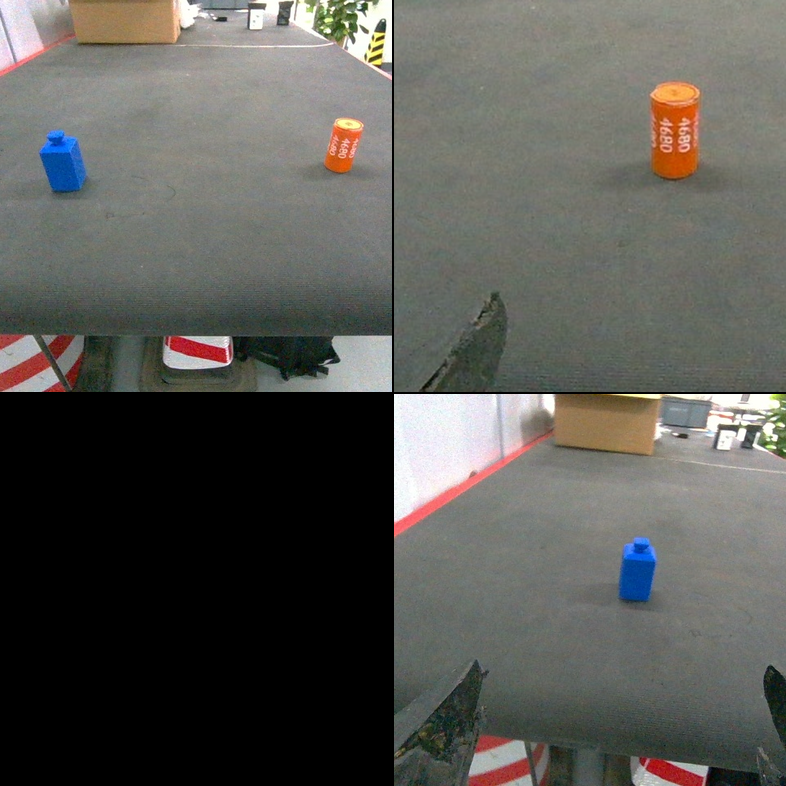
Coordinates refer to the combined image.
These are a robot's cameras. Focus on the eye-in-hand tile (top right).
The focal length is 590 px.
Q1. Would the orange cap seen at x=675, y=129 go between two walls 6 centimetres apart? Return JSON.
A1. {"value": true}

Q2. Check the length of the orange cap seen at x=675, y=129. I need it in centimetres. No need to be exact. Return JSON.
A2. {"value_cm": 9}

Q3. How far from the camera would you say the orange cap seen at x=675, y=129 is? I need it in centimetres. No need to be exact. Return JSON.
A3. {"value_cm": 53}

